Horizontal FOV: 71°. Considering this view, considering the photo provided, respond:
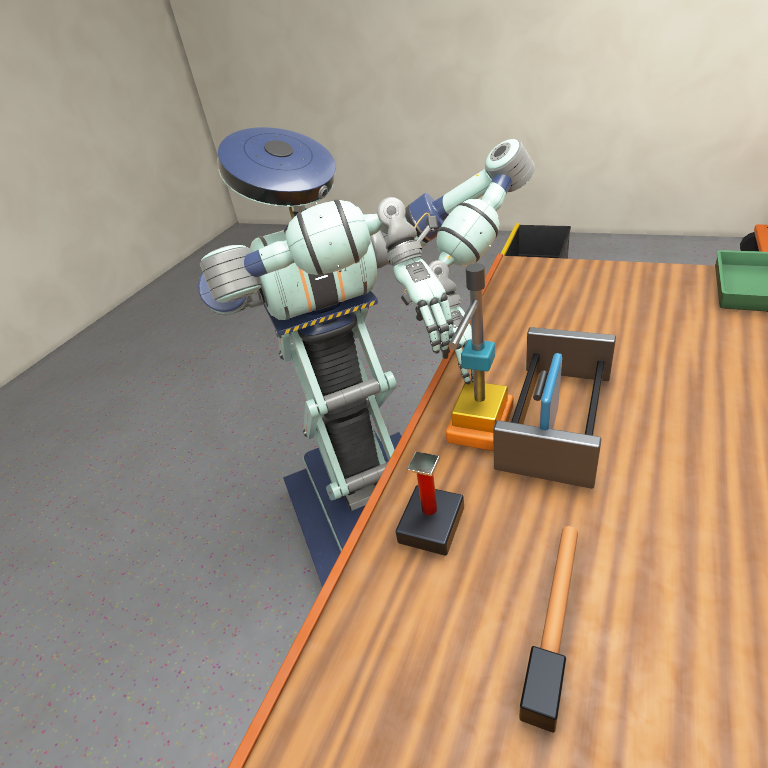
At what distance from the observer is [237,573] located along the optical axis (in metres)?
2.027

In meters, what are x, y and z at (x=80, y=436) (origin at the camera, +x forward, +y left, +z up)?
(2.821, 1.589, -0.275)

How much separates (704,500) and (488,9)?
11.154ft

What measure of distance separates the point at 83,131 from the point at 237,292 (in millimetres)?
3476

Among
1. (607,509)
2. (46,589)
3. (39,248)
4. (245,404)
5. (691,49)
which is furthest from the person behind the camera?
(39,248)

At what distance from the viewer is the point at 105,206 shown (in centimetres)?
380.9

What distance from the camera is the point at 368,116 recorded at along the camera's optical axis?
398.4cm

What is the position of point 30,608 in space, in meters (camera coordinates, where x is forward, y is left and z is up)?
(2.030, 1.332, -0.846)

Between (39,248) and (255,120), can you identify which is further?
(255,120)

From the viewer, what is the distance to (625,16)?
120.95 inches

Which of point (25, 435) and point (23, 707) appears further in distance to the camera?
point (25, 435)

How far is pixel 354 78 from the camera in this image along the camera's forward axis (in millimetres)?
3855

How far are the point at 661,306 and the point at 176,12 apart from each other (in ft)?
14.126

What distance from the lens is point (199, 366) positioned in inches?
125.89

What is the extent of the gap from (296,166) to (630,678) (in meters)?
1.158

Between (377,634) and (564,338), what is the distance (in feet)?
2.573

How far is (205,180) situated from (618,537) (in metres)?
4.647

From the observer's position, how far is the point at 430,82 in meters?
3.679

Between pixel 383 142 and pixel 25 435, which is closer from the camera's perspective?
pixel 25 435

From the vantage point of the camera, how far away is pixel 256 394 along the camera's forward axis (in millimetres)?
2900

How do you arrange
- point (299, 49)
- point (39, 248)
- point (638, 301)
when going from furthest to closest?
point (299, 49) > point (39, 248) > point (638, 301)

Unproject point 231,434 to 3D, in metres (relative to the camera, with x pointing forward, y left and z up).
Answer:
(2.667, 0.755, -0.250)

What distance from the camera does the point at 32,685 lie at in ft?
5.879
